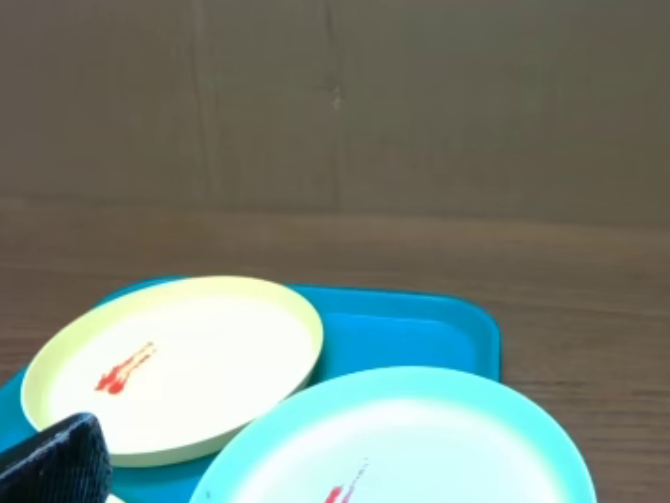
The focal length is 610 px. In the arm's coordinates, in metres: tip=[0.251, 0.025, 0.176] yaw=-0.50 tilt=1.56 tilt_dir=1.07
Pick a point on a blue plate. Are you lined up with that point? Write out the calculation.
Blue plate: at (402, 451)
Spot straight below the gripper: below the image
Offset right in the image ≈ -0.001 m
Offset up in the image ≈ 0.176 m
Image right, in the arm's axes = (cos(yaw), sin(yaw)) = (cos(-0.50), sin(-0.50)) = (0.878, -0.479)
Image up, in the arm's axes = (-sin(yaw), cos(yaw)) = (0.479, 0.878)
Move = offset right × image right + offset up × image up = -0.001 × (0.878, -0.479) + 0.176 × (0.479, 0.878) = (0.083, 0.155) m
Target = tip + move = (0.251, 0.025) + (0.083, 0.155) = (0.334, 0.180) m
Length of the move = √(0.083² + 0.155²) = 0.176 m
Lined up (within 0.02 m)? 0.176 ≥ 0.02, so no
